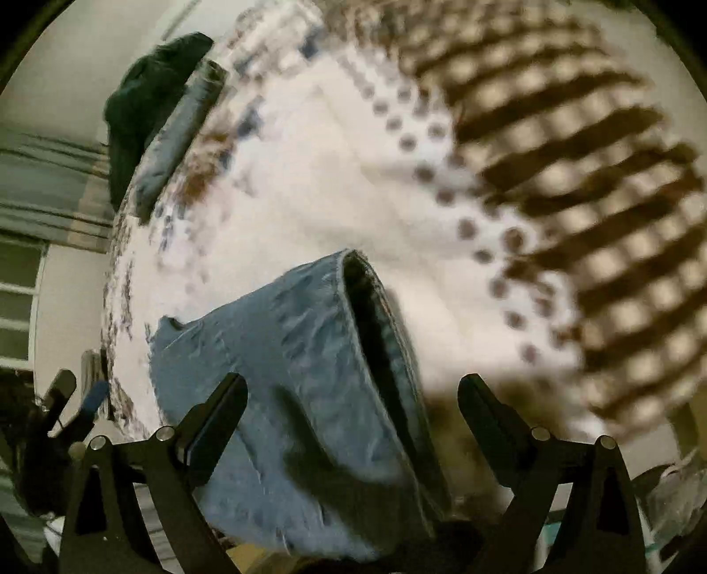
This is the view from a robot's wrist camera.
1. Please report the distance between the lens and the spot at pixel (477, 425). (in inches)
3.1 inches.
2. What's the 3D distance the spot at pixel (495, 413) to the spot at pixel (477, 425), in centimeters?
1.1 centimeters.
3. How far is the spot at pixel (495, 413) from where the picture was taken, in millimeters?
73 millimeters.
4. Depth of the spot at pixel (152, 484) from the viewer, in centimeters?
3.9 centimeters.
